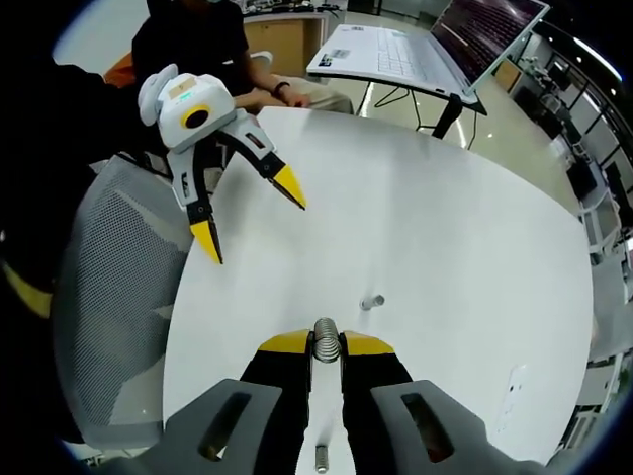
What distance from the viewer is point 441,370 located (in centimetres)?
21.8

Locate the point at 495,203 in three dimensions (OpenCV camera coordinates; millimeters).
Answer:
(362, -71, 317)

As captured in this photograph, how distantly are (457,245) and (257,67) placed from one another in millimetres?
925

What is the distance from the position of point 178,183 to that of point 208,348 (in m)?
0.209

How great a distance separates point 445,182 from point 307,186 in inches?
9.67

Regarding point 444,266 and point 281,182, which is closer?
point 281,182

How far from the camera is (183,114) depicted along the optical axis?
0.128 metres

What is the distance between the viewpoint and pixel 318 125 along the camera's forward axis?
14.68 inches

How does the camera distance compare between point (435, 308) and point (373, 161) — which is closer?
point (435, 308)

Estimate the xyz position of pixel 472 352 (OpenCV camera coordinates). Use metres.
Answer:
(0.233, 0.173, 0.223)

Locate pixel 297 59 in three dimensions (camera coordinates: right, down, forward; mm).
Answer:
(-176, -1554, 1390)

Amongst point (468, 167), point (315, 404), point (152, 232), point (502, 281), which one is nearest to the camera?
point (315, 404)

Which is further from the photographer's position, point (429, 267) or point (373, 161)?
point (373, 161)

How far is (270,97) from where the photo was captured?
52.1 cm

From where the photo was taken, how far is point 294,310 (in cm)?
25.4

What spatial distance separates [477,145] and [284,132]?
1.990 meters

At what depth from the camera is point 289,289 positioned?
264 millimetres

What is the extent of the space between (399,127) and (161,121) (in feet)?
1.361

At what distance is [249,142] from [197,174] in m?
0.063

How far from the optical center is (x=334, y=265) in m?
0.275

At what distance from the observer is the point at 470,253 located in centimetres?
28.0

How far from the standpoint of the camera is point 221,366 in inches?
8.84

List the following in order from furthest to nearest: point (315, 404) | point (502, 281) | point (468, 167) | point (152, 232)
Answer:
point (468, 167) > point (502, 281) > point (152, 232) > point (315, 404)
